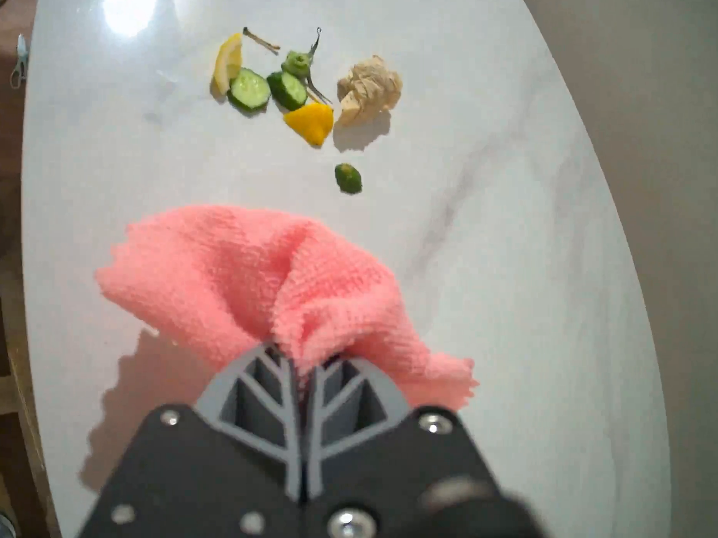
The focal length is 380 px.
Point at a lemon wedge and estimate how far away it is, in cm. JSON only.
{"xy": [230, 52], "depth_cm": 21.1}
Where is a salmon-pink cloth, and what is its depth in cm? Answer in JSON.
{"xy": [226, 278], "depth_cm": 11.8}
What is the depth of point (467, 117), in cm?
38.0
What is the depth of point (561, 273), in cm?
40.1
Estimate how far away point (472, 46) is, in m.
0.452
